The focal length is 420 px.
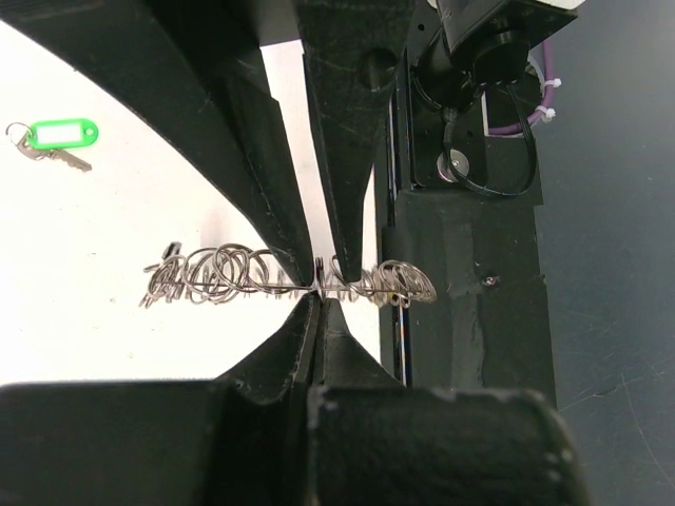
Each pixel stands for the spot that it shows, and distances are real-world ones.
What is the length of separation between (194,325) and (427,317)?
0.189 m

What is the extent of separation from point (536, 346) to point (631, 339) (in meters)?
0.101

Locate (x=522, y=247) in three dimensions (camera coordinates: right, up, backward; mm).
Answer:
(170, 10, -375)

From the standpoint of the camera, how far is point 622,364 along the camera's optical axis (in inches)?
14.96

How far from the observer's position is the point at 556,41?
0.411 m

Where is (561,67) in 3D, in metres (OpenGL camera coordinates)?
(0.225, 0.189, -0.408)

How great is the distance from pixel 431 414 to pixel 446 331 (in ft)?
1.101

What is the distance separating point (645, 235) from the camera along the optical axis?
40.2 centimetres

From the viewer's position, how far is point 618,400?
0.374 m

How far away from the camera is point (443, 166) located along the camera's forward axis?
1.182ft

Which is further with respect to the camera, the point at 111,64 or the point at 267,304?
the point at 267,304

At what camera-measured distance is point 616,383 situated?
37.6 centimetres

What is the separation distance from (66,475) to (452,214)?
0.363m

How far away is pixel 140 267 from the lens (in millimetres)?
314

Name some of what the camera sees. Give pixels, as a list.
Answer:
- keyring (227, 271)

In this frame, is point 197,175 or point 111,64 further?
point 197,175

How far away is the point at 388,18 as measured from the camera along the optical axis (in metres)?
0.067

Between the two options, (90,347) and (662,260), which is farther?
(662,260)
